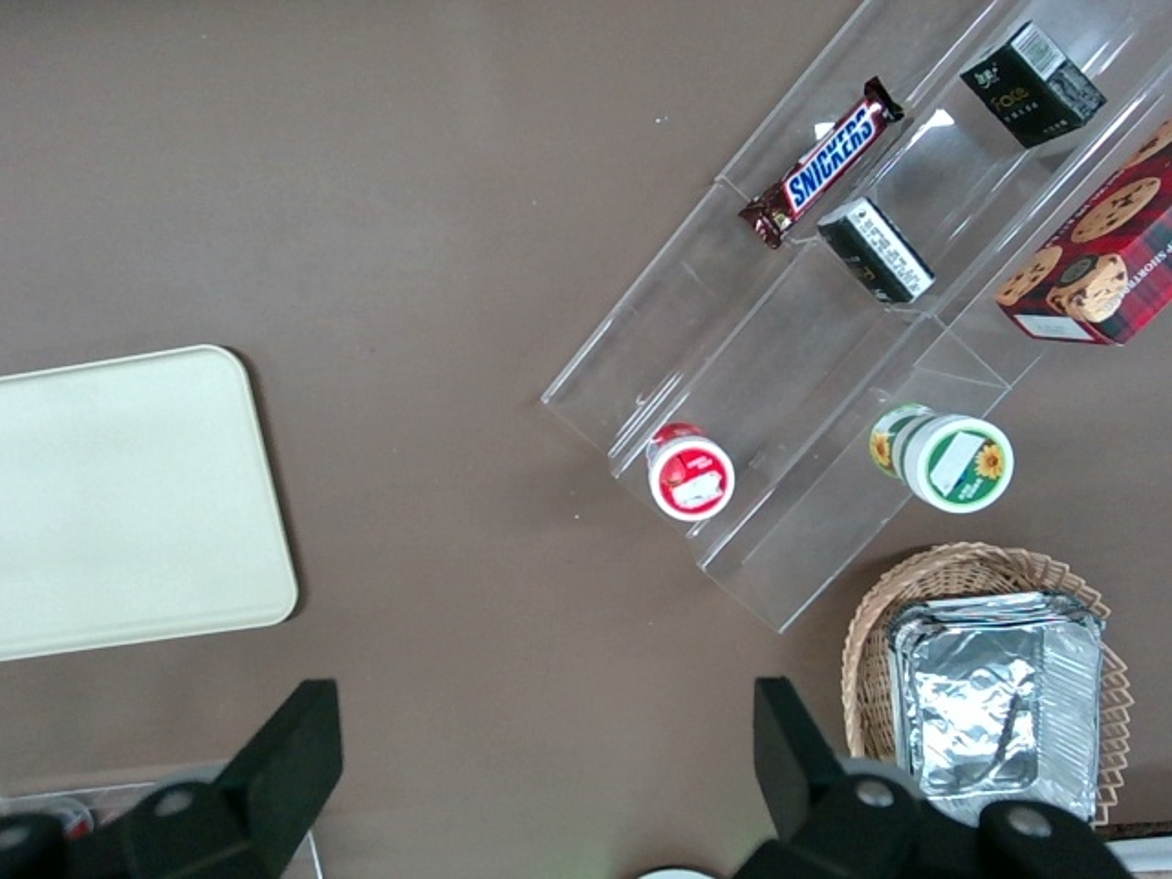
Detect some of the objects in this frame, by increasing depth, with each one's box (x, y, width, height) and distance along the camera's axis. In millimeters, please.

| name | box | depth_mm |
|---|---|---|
| white green container | [870, 405, 145, 108] | 390 |
| white red container | [646, 423, 88, 99] | 414 |
| small black box | [819, 198, 115, 106] | 426 |
| chocolate bar | [740, 77, 163, 172] | 501 |
| clear plastic tray | [542, 0, 630, 630] | 606 |
| round wicker basket | [842, 544, 292, 282] | 626 |

